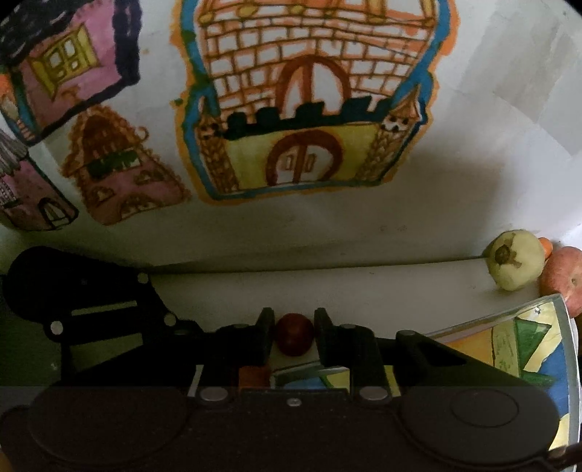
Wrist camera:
1. From where this photo was taken, how far away is the pale green fruit at [515, 260]? Use cm. Number only.
15.7
2. From the pale green fruit at [515, 260], how far is the red tomato at [295, 334]? Use cm. Number only.
17.4
3. Tell me the distance between the point at [287, 206] and the point at [157, 130]. Use cm. Number only.
6.4
4. When you look at this picture and think about how far things are from the camera, which would you say is nearer, the red tomato at [295, 334] or the point at [501, 119]?
point at [501, 119]
5. Between the point at [428, 125] and the point at [309, 210], what's closest to the camera?
point at [428, 125]
